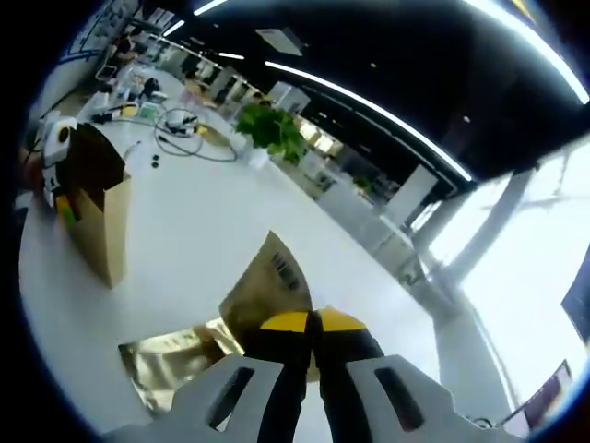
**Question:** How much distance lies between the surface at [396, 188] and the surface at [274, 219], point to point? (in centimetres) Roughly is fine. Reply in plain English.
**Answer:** The estimated distance from the surface at [274, 219] to the surface at [396, 188] is 534 centimetres.

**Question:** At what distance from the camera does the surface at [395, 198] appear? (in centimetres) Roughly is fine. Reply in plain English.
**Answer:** The z-distance from the camera to the surface at [395, 198] is 507 centimetres.

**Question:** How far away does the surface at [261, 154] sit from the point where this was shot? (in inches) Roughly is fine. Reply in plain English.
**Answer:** The camera sees the surface at [261, 154] at a depth of 35 inches.

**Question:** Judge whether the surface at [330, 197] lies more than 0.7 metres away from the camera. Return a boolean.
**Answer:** True

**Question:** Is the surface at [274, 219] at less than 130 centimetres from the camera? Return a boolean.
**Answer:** True

